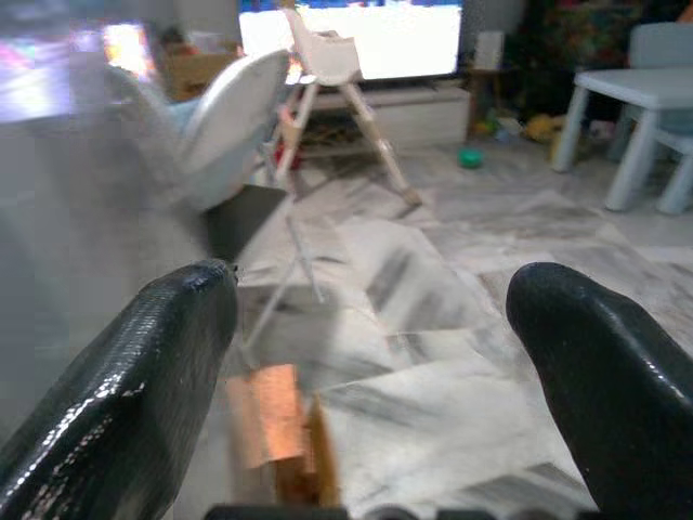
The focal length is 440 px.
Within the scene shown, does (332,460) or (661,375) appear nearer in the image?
(661,375)

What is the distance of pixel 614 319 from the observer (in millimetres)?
72

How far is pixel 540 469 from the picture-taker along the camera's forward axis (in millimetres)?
883

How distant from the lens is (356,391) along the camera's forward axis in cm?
105.0

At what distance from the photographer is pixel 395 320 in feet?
4.129

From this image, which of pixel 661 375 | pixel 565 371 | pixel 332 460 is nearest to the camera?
pixel 661 375

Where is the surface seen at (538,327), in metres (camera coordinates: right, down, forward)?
(0.039, 0.014, 0.092)

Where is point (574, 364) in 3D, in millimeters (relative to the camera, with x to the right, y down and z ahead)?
(40, 19, 79)

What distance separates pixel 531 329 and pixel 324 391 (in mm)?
1008

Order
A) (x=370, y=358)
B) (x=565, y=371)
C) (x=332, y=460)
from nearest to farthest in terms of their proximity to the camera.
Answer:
(x=565, y=371), (x=332, y=460), (x=370, y=358)

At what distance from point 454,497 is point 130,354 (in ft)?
3.042

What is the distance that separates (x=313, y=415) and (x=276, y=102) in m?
0.700

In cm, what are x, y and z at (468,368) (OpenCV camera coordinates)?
(29.3, 27.3, 110.2)

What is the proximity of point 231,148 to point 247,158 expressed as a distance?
0.134 metres

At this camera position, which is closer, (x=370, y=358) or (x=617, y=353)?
(x=617, y=353)

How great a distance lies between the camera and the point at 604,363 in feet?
0.234

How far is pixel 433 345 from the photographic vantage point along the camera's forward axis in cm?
117.3

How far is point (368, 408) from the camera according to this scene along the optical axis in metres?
1.011

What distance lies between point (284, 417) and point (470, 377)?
0.496m

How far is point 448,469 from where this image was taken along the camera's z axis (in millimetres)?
889

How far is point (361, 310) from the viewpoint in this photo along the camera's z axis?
1294 mm

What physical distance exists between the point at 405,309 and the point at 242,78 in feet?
2.579

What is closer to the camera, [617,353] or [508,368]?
[617,353]
